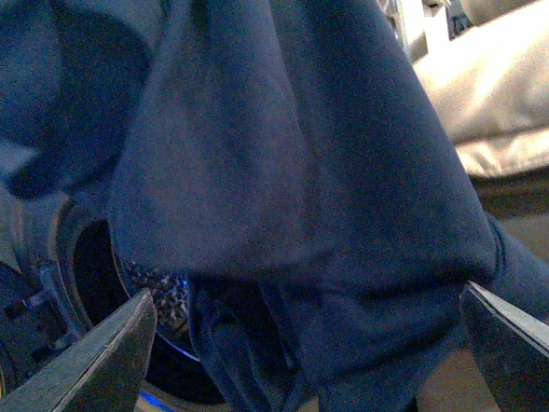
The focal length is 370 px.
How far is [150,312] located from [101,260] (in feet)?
1.65

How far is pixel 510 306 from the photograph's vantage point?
8.6 centimetres

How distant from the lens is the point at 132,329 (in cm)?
8.7

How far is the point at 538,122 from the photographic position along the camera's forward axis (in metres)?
0.23

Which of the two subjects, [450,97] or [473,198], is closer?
[473,198]

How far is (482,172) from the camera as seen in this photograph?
0.23 m

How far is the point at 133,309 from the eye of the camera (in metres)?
0.09

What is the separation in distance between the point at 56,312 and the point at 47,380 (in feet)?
1.95

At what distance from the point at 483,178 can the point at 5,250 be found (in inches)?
24.11

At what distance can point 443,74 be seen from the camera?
25.9 cm

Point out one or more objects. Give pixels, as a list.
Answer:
- clothes [278,169]
- drum [161,292]

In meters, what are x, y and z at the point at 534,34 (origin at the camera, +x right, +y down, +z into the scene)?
(0.165, -0.109, 0.238)

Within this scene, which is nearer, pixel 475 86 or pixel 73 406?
pixel 73 406

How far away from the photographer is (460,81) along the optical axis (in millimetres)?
249

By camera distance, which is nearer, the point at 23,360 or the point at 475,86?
the point at 475,86

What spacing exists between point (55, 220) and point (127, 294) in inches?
6.11

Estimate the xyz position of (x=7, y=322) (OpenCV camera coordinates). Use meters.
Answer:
(-0.372, 0.163, 0.504)

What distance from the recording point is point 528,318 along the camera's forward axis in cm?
8.2
